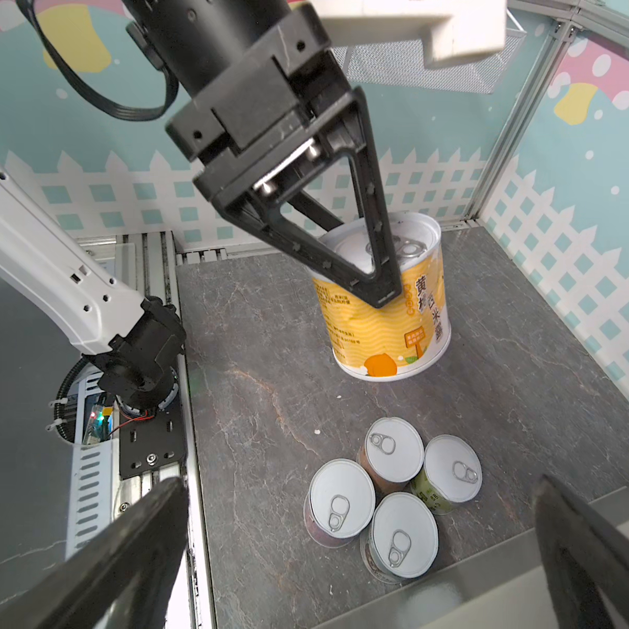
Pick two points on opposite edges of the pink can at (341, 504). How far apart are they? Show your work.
Physical span ≈ 7.4 cm
Opposite edges: (307, 492), (371, 515)
Span in the image = √((371 − 307)² + (515 − 492)²) = 68 px
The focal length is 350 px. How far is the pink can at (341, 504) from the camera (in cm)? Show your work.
Distance = focal length × physical span / span in the image = 350 × 7.4 / 68 = 38.1 cm
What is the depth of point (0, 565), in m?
0.35
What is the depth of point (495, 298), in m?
0.73
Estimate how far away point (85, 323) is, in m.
0.33
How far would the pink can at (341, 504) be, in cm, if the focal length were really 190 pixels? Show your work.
Distance = focal length × physical span / span in the image = 190 × 7.4 / 68 = 20.7 cm
